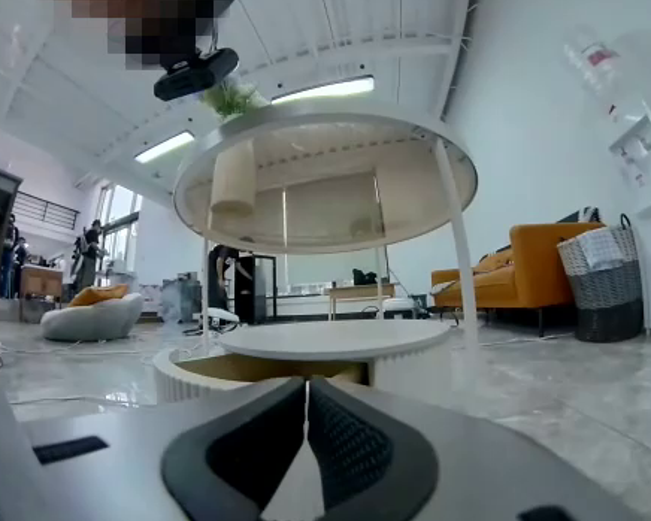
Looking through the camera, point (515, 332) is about 1.11 m away.
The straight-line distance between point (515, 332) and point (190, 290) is 4.35 m.
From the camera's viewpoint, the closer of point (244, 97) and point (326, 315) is point (244, 97).
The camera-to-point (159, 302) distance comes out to 3.64 m.
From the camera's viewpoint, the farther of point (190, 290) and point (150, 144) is point (190, 290).
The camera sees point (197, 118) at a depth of 2.55 m.
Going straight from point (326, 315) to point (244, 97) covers 3.27 m.
